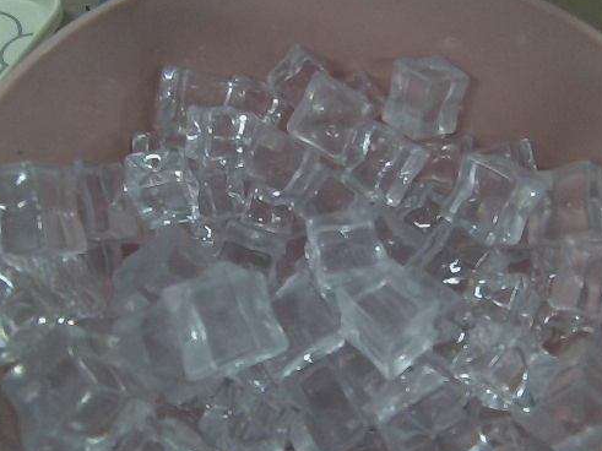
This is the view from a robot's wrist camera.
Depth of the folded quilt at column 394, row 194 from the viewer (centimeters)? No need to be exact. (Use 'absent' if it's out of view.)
absent
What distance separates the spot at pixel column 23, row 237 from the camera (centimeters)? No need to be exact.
14cm
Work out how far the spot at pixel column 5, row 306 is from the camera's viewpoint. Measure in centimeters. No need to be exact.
13cm
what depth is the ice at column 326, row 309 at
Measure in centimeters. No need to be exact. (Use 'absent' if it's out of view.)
16cm
